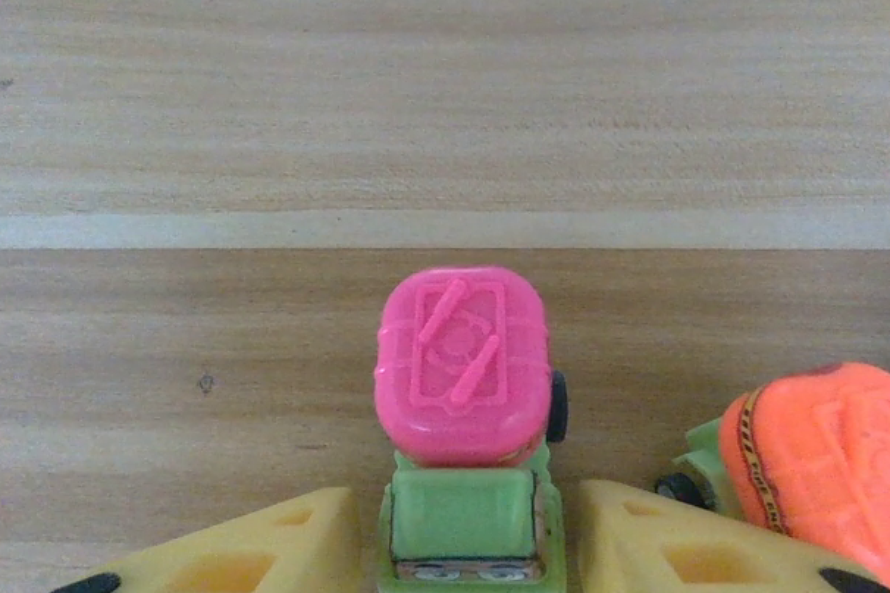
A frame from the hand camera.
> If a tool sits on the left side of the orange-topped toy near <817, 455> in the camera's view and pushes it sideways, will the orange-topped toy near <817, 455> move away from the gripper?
yes
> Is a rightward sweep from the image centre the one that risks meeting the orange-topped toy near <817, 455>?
yes
